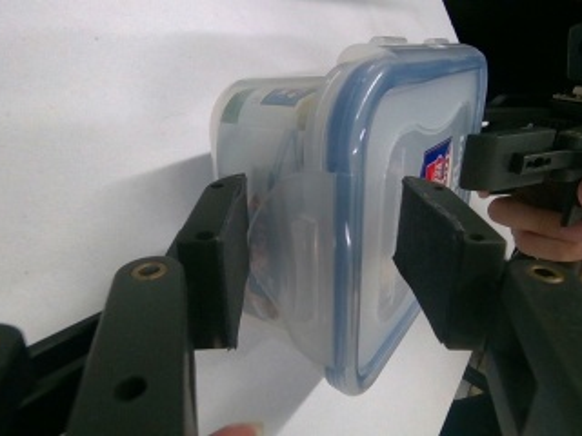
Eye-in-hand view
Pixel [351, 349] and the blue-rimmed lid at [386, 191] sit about 1.8 inches from each other.
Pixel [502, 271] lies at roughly 2.9 inches from the camera.
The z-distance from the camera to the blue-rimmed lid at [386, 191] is 4.5 inches.
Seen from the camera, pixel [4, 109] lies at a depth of 4.0 inches.
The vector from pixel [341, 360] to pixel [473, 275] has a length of 1.8 inches.
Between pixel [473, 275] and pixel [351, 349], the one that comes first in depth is pixel [473, 275].
